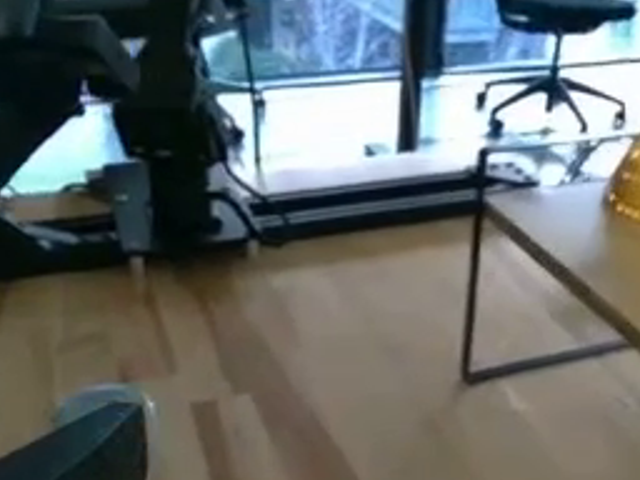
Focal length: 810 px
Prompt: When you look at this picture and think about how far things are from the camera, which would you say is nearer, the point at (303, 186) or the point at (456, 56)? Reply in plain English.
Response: It looks like the point at (303, 186) is nearer.

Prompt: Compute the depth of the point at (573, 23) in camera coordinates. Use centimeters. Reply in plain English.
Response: It's about 310.3 centimetres away.

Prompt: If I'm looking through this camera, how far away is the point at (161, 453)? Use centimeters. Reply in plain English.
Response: 52.7 centimetres from the camera.

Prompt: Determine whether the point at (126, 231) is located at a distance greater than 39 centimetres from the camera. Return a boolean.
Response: true

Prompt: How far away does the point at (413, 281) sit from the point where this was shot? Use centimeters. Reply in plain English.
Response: About 73.0 centimetres.

